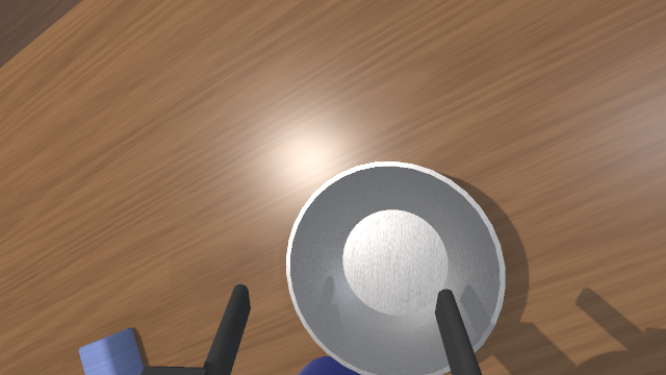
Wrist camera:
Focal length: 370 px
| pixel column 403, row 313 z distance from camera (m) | 0.266 |
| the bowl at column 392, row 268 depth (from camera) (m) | 0.269 |
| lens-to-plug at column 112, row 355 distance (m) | 0.313 |
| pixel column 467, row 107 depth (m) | 0.260 |
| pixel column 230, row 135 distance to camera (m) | 0.318 |
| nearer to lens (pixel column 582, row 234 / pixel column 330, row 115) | pixel column 582, row 234 |
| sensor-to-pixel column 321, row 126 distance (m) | 0.293 |
